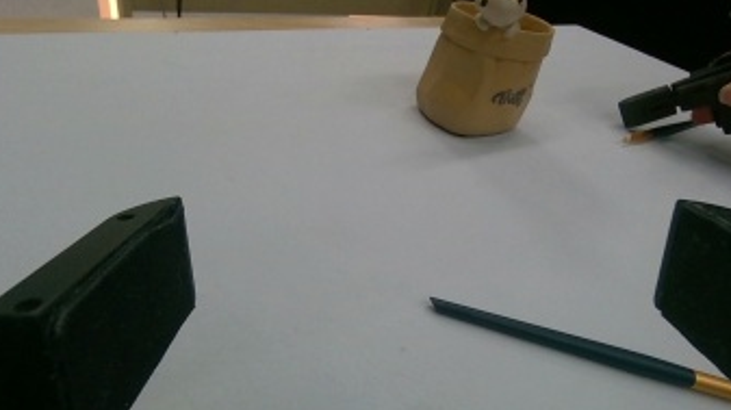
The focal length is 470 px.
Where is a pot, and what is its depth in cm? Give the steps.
Position in the image: (484, 70)
Endpoints: (457, 133), (499, 28)
Size in the image = √((499 - 457)² + (133 - 28)²) = 113 px
Real size ≈ 7.2 cm
Depth = focal length · real size / size in the image = 470 · 7.2 / 113 = 29.9 cm
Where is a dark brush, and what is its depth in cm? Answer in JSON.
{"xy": [588, 350], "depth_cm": 19.3}
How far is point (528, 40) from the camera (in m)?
0.30
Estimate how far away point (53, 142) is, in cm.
24.5
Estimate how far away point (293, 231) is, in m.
0.22
